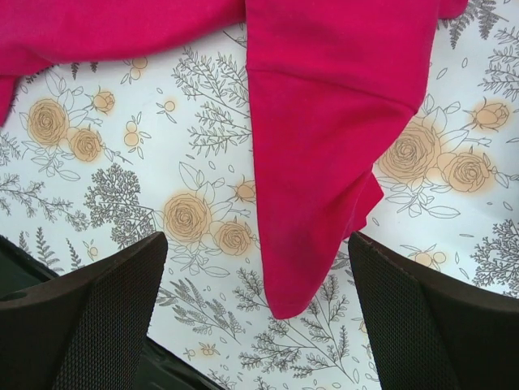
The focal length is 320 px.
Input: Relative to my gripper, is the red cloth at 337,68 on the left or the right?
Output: right
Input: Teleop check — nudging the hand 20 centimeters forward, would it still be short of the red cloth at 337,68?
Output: no
